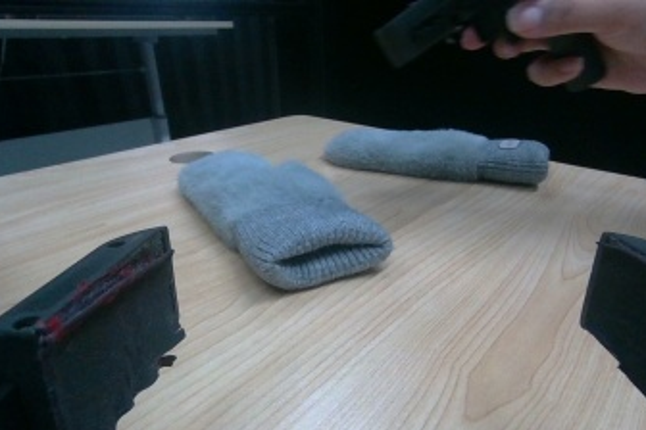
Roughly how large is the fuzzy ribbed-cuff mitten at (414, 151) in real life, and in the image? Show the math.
Actual size ≈ 20.8 cm
Edges: (330, 143), (546, 164)
Size in the image = √((546 - 330)² + (164 - 143)²) = 217 px
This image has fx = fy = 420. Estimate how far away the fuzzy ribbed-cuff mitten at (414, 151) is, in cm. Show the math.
Depth = focal length × actual size / size in the image = 420 × 20.8 / 217 = 40.3 cm
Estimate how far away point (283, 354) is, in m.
0.19
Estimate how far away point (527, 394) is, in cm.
16.9
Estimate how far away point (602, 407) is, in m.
0.16
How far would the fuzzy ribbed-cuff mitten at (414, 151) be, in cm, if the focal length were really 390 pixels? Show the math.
Depth = focal length × actual size / size in the image = 390 × 20.8 / 217 = 37.4 cm
